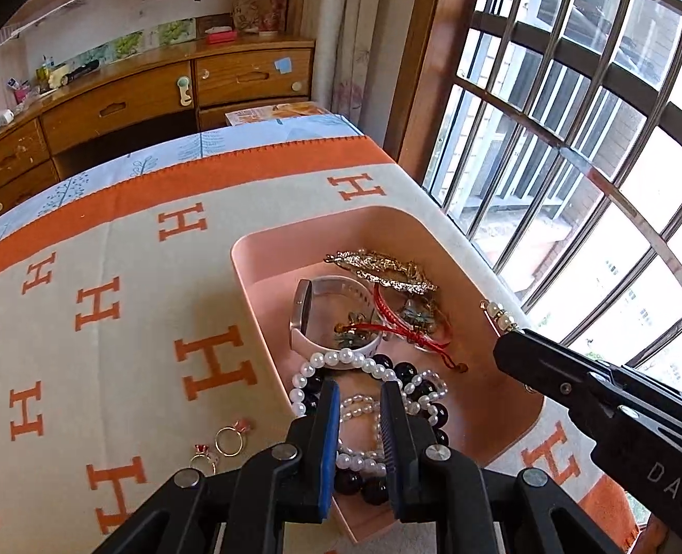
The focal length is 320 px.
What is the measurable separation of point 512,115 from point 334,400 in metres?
0.653

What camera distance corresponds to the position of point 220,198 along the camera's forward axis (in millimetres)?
290

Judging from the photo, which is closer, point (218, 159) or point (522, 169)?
point (218, 159)

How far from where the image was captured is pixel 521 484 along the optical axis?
55 millimetres

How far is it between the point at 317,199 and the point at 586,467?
0.326 metres

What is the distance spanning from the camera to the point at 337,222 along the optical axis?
0.721 feet

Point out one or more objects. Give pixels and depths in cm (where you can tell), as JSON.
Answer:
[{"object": "pink tray", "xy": [274, 272], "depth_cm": 22.6}, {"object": "white smartwatch", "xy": [326, 308], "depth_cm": 21.3}, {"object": "wooden desk", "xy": [150, 96], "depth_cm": 66.3}, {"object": "barred window", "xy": [589, 143]}]

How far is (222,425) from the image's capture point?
0.158 m

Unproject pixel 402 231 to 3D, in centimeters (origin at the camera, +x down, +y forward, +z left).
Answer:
(-3.4, 22.9, -4.5)

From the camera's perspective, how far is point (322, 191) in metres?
0.308

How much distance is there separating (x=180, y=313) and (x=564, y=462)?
291 mm

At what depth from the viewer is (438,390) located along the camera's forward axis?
17.2 cm

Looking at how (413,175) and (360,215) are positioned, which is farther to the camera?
(413,175)

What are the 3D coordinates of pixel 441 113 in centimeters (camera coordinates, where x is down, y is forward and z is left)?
(-43.2, 72.0, -25.2)

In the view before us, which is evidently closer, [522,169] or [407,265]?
[407,265]

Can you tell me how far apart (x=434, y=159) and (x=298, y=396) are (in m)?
0.826

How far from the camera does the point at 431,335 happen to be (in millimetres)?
206

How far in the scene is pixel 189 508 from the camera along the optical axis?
0.161 feet
